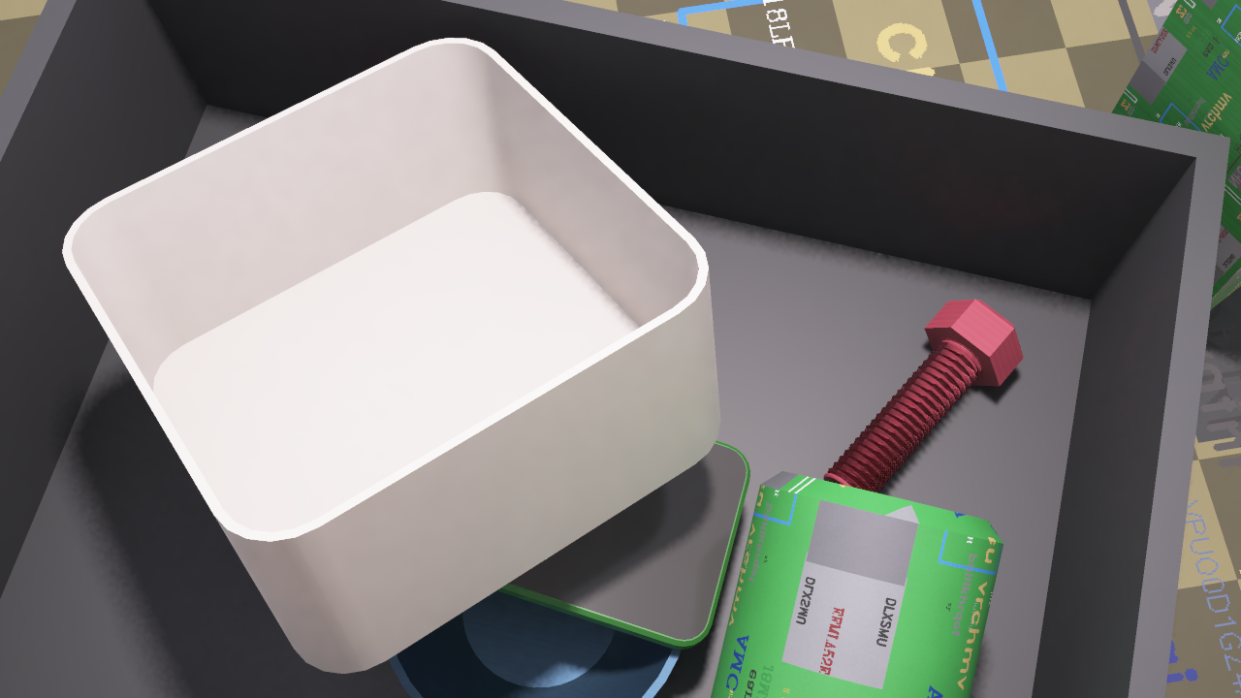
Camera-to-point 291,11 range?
about 515 millimeters
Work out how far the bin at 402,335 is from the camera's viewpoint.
about 492 millimeters
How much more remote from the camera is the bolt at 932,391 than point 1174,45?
about 70 millimeters
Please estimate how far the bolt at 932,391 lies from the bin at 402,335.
about 197 millimeters
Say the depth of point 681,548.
about 488 millimeters
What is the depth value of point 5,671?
about 519 millimeters
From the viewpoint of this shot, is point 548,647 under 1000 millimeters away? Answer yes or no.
yes
